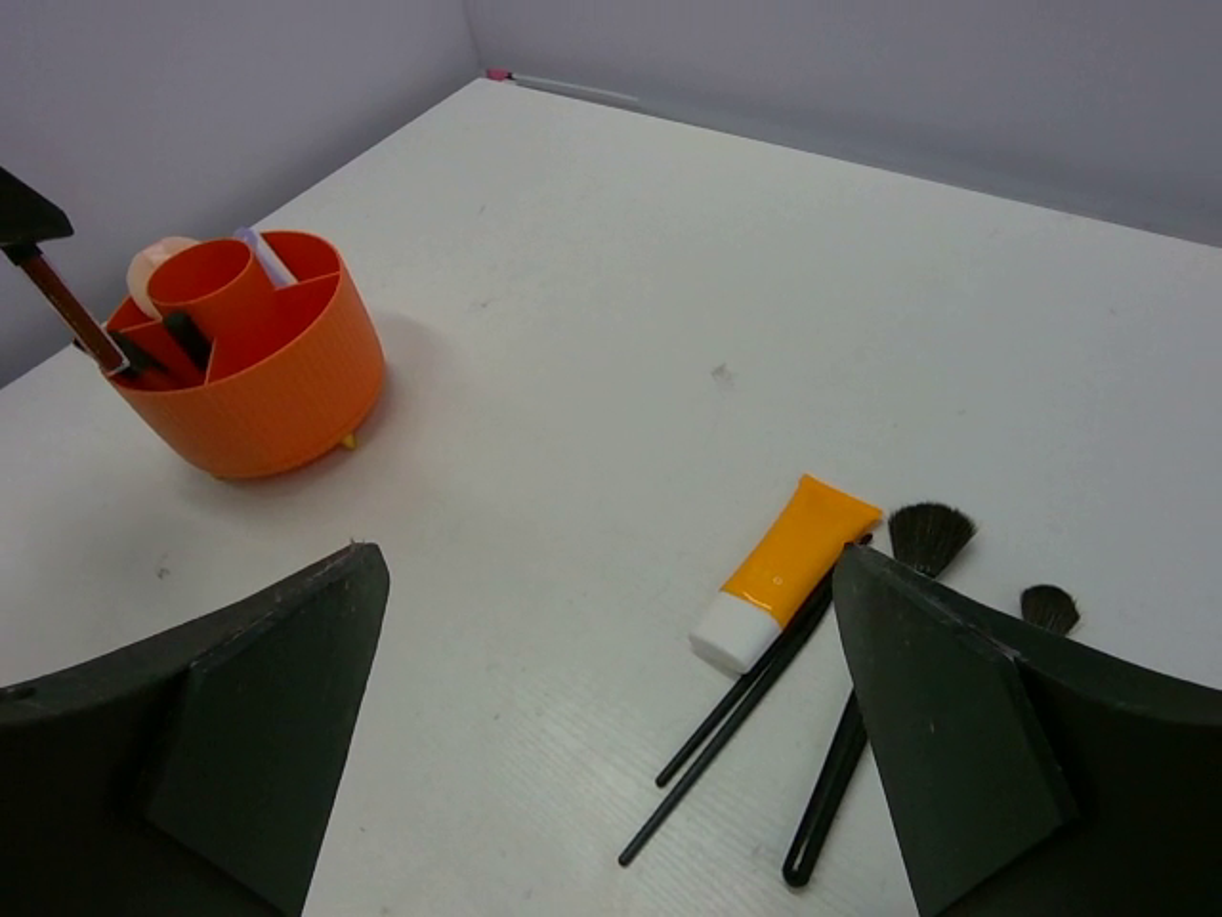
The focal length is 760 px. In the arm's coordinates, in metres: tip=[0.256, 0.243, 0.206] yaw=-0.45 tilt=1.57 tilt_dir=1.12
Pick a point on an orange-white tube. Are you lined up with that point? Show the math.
Orange-white tube: at (821, 520)
Where the gripper would land if lowered straight down: (684, 839)
Error right in the picture ≈ 0.079 m
Error up in the picture ≈ 0.142 m
Picture right, in the arm's axes = (cos(yaw), sin(yaw)) = (cos(-0.45), sin(-0.45)) = (0.900, -0.435)
Picture up, in the arm's axes = (-sin(yaw), cos(yaw)) = (0.435, 0.900)
Move = error right × picture right + error up × picture up = 0.079 × (0.900, -0.435) + 0.142 × (0.435, 0.900) = (0.133, 0.093) m
New position = tip + move = (0.256, 0.243) + (0.133, 0.093) = (0.389, 0.336) m
Distance to move = √(0.133² + 0.093²) = 0.162 m
Lined up (within 0.02 m)? 0.162 ≥ 0.02, so no
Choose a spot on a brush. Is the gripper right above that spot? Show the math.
Brush: at (1051, 606)
Where the gripper would land if lowered straight down: (684, 839)
Error right in the picture ≈ 0.170 m
Error up in the picture ≈ 0.087 m
Picture right, in the arm's axes = (cos(yaw), sin(yaw)) = (cos(-0.45), sin(-0.45)) = (0.900, -0.435)
Picture up, in the arm's axes = (-sin(yaw), cos(yaw)) = (0.435, 0.900)
Move = error right × picture right + error up × picture up = 0.170 × (0.900, -0.435) + 0.087 × (0.435, 0.900) = (0.191, 0.004) m
New position = tip + move = (0.256, 0.243) + (0.191, 0.004) = (0.447, 0.247) m
Distance to move = √(0.191² + 0.004²) = 0.191 m
Lined up (within 0.02 m)? 0.191 ≥ 0.02, so no
